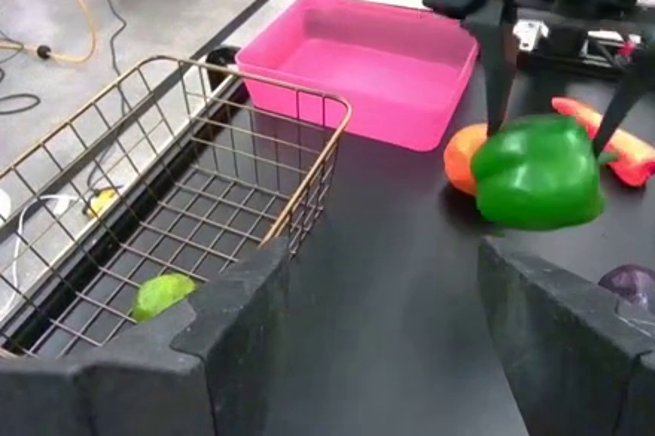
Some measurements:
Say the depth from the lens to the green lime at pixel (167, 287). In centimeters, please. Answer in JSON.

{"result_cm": 37.6}

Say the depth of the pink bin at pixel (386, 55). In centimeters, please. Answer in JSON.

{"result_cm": 65.8}

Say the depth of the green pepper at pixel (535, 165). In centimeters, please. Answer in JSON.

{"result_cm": 29.2}

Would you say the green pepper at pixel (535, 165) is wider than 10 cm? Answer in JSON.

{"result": false}

